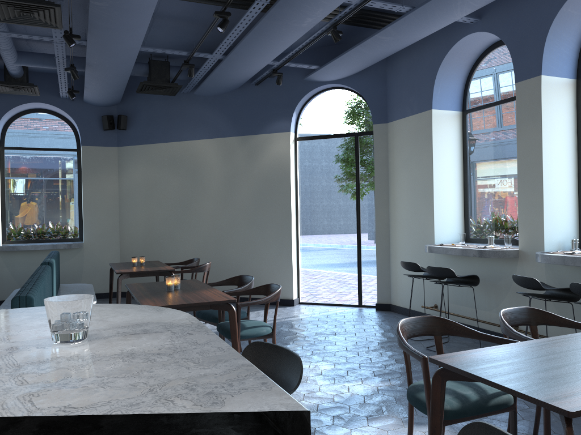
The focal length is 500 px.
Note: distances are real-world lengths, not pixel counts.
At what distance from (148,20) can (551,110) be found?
412cm

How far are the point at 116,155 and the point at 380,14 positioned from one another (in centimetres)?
524

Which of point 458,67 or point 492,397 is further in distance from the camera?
point 458,67

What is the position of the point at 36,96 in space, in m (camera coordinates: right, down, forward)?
(-4.27, -2.04, 8.45)

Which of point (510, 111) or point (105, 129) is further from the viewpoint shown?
point (105, 129)

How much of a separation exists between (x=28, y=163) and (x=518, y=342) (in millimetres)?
8730

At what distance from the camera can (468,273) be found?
5726 millimetres

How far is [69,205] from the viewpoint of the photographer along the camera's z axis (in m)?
9.10

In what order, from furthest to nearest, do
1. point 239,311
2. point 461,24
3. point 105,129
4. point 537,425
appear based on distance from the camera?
point 105,129 > point 461,24 > point 239,311 > point 537,425

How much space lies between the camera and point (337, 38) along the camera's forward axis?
17.8ft

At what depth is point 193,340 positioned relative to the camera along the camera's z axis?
118cm

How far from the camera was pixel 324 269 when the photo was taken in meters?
7.75

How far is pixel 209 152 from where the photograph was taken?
8254 millimetres

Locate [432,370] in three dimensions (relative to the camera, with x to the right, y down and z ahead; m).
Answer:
(1.25, 1.35, 4.43)

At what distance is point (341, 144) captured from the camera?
763 centimetres

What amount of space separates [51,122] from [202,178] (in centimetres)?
309

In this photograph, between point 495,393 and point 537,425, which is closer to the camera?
point 495,393

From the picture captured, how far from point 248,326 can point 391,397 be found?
1.25 meters

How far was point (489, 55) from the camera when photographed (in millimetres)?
6032

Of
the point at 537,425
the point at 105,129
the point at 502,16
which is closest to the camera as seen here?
the point at 537,425

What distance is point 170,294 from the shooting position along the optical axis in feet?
13.6

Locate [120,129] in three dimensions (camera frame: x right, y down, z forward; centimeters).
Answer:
(-300, -155, 885)

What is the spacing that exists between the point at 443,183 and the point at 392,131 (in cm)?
116
